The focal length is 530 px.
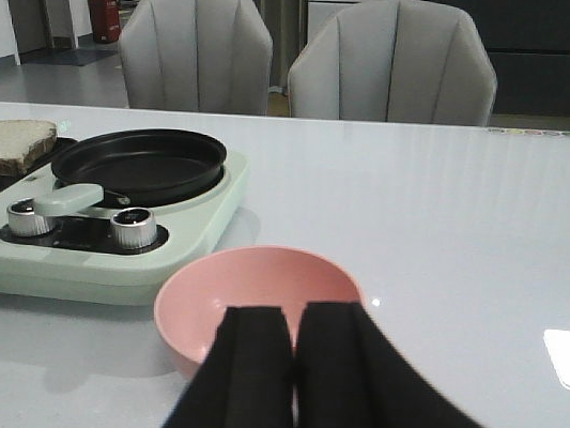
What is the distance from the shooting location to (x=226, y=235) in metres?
0.527

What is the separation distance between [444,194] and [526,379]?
0.300 metres

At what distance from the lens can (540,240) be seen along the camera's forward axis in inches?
20.90

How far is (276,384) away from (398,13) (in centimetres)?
132.8

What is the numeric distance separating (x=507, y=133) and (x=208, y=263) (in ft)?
2.040

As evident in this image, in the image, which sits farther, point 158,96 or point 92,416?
point 158,96

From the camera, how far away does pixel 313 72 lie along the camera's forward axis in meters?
1.254

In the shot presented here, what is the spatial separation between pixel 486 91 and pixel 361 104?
0.297 m

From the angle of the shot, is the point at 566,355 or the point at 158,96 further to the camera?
the point at 158,96

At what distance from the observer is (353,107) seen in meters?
1.309

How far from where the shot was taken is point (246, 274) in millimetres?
391

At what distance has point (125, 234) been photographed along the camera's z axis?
1.266ft

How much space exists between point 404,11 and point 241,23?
0.600 metres

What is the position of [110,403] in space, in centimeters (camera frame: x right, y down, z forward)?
(-11.0, 12.0, 33.8)

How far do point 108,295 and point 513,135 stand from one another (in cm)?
67.4

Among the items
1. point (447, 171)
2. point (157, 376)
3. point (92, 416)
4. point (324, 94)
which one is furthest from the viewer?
point (324, 94)

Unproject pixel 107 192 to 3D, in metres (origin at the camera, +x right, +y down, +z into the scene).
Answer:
(-0.150, -0.019, 0.444)

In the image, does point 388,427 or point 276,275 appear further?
point 276,275

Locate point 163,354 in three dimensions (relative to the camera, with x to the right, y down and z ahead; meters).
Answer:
(-0.086, 0.100, 0.377)

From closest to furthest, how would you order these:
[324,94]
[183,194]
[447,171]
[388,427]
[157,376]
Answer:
[388,427], [157,376], [183,194], [447,171], [324,94]

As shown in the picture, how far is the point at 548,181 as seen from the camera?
66.2cm

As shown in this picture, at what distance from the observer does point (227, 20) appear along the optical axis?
169.3 cm

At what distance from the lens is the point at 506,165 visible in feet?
2.323
